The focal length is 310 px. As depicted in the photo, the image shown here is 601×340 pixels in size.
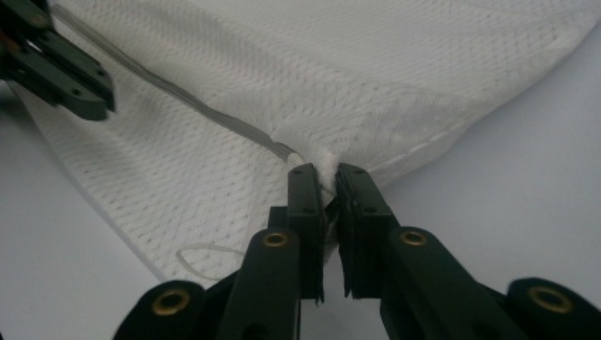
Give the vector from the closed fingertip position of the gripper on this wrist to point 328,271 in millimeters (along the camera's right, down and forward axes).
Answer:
(4, 39, 25)

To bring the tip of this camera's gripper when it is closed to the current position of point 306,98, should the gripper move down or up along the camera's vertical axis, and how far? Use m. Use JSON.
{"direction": "up", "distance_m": 0.047}

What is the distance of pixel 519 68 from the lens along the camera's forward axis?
0.620ft

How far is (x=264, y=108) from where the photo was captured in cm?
17.9

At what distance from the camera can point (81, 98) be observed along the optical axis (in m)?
0.166

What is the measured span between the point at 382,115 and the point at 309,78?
5.3 centimetres

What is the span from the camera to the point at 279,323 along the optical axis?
49mm

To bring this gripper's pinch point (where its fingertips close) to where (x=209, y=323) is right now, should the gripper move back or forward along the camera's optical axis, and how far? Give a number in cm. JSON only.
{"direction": "back", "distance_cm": 5.5}

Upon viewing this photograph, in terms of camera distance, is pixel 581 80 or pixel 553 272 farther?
pixel 581 80

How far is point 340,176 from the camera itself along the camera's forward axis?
0.100 meters

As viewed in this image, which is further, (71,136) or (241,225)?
(71,136)

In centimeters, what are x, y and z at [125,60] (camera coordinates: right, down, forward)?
(-13.3, -8.4, 23.3)

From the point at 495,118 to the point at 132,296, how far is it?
0.230 m

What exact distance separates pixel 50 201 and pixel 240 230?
13.0cm

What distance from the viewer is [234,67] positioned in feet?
0.677

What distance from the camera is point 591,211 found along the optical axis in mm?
152

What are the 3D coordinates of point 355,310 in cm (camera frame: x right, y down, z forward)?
(2.5, 6.3, 13.7)

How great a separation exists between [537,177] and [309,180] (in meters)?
0.145

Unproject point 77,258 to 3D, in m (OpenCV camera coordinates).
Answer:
(-0.120, 0.048, 0.165)

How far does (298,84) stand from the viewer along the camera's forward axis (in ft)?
0.595

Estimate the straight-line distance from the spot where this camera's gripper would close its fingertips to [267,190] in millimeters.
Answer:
52

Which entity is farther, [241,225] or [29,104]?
[29,104]

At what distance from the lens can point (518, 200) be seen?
0.160m

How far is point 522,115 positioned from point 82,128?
290 millimetres

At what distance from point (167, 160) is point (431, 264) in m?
0.167
